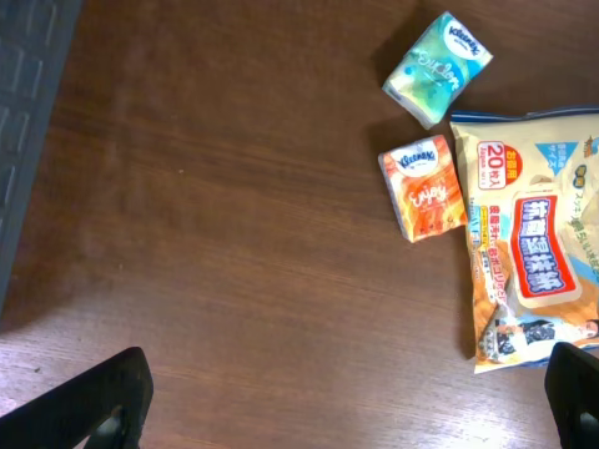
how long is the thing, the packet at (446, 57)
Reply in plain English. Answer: The overall length of the packet at (446, 57) works out to 7 centimeters.
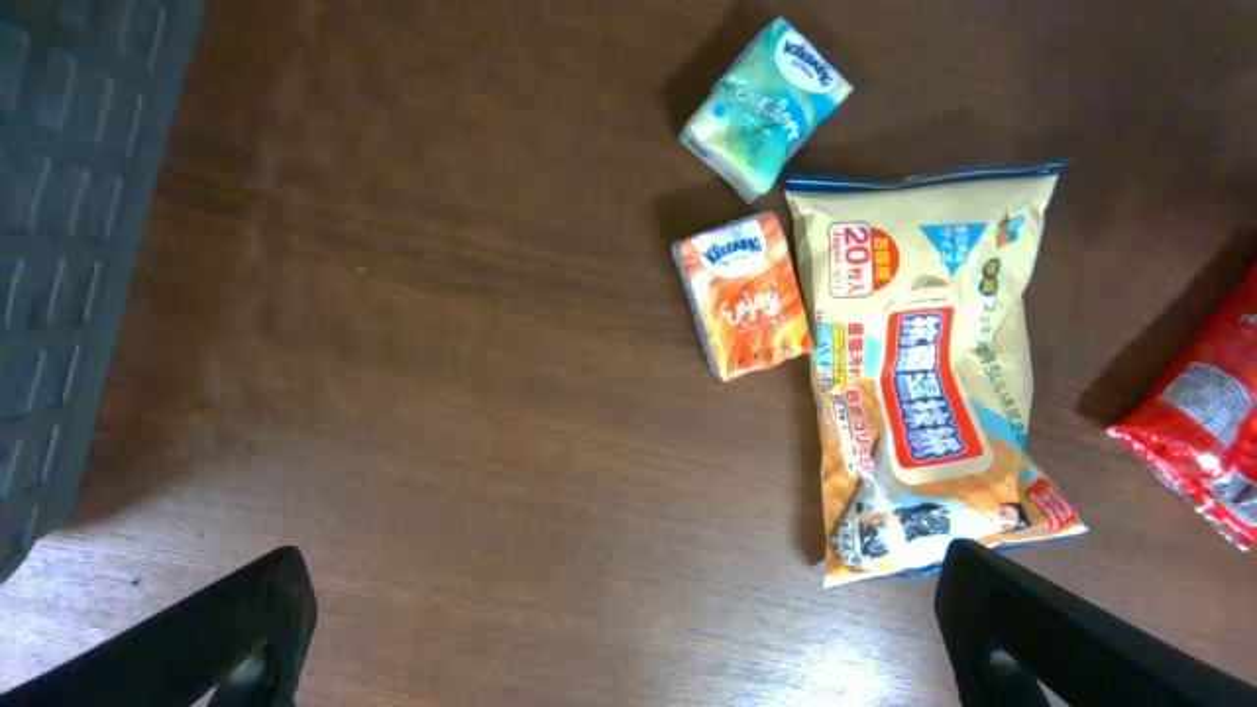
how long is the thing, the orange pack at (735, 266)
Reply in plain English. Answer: The overall length of the orange pack at (735, 266) works out to 7 centimeters.
